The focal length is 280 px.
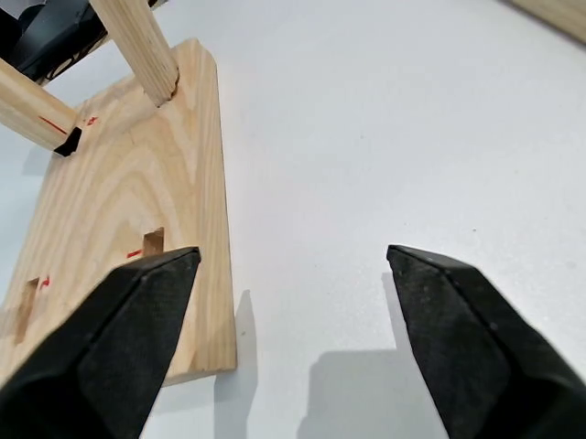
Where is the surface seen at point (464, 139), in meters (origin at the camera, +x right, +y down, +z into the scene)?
(0.076, -0.042, 0.123)

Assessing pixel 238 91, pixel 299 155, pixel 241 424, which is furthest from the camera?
pixel 238 91

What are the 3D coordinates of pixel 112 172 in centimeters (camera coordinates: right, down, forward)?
(-11.3, -3.9, 17.4)

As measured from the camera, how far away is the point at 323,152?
0.149m

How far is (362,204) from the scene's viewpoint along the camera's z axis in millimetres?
129

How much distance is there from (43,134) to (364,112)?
0.712 ft

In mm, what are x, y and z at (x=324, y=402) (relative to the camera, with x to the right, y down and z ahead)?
(12, 61, 102)

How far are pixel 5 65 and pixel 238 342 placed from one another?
0.240 metres

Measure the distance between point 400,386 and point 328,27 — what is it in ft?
0.716

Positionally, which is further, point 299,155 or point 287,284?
point 299,155

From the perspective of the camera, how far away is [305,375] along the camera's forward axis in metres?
0.108

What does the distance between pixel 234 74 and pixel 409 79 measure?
13.1 cm

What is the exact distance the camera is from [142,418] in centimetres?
6.7

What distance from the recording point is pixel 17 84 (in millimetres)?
179

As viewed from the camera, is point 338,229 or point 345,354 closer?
point 345,354

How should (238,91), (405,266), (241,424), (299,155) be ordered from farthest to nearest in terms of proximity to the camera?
(238,91) → (299,155) → (241,424) → (405,266)

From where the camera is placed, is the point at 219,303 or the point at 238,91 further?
the point at 238,91

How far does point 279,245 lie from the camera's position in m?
0.136

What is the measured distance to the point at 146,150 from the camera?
0.170 metres

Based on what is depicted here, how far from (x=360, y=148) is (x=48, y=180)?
223 millimetres

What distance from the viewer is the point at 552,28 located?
12.8 cm

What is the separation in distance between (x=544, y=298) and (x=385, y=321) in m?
0.051

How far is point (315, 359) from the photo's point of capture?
0.109 meters
